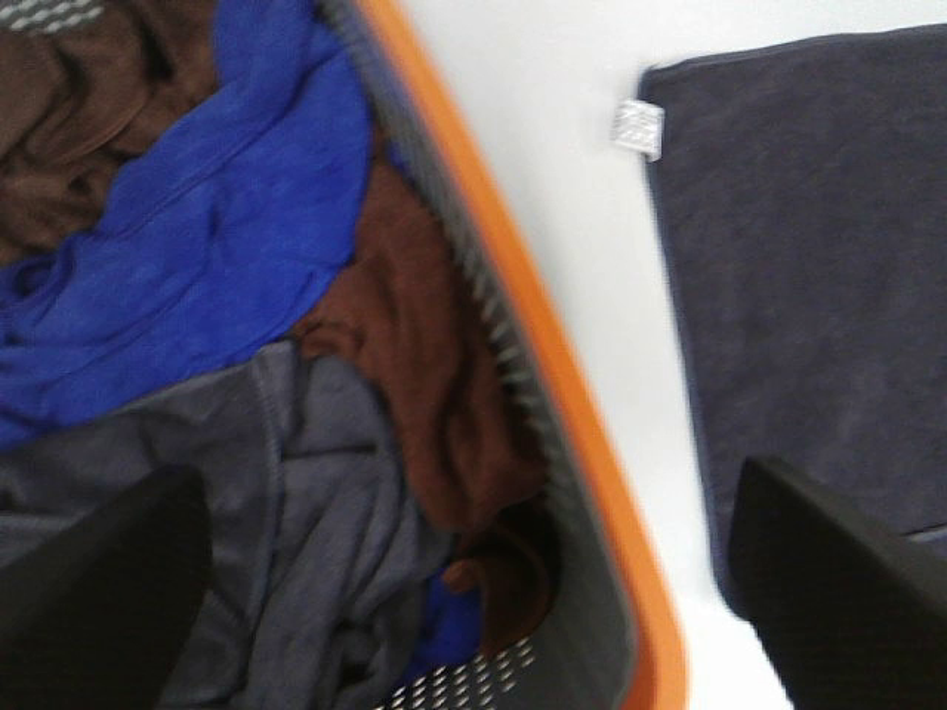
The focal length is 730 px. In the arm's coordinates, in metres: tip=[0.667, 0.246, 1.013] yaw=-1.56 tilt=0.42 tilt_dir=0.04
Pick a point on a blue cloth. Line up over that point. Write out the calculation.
Blue cloth: pixel (194, 252)
Going straight down, the gripper lands at: (464, 421)
Error right in the image ≈ -0.134 m
Error up in the image ≈ 0.076 m
Image right, in the arm's axes = (cos(yaw), sin(yaw)) = (cos(-1.56), sin(-1.56)) = (0.011, -1.000)
Image up, in the arm's axes = (-sin(yaw), cos(yaw)) = (1.000, 0.011)
Move = error right × image right + error up × image up = -0.134 × (0.011, -1.000) + 0.076 × (1.000, 0.011) = (0.075, 0.135) m
Goal = tip + move = (0.667, 0.246) + (0.075, 0.135) = (0.742, 0.381) m
Distance to move = √(0.075² + 0.135²) = 0.154 m
Lined up to begin with (within 0.02 m)? 0.154 ≥ 0.02, so no
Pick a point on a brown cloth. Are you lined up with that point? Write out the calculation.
Brown cloth: pixel (431, 385)
Going straight down, the gripper lands at: (464, 421)
Error right in the image ≈ -0.015 m
Error up in the image ≈ 0.014 m
Image right, in the arm's axes = (cos(yaw), sin(yaw)) = (cos(-1.56), sin(-1.56)) = (0.011, -1.000)
Image up, in the arm's axes = (-sin(yaw), cos(yaw)) = (1.000, 0.011)
Move = error right × image right + error up × image up = -0.015 × (0.011, -1.000) + 0.014 × (1.000, 0.011) = (0.014, 0.015) m
Goal = tip + move = (0.667, 0.246) + (0.014, 0.015) = (0.681, 0.261) m
Distance to move = √(0.014² + 0.015²) = 0.021 m
Lined up (within 0.02 m)? 0.021 ≥ 0.02, so no
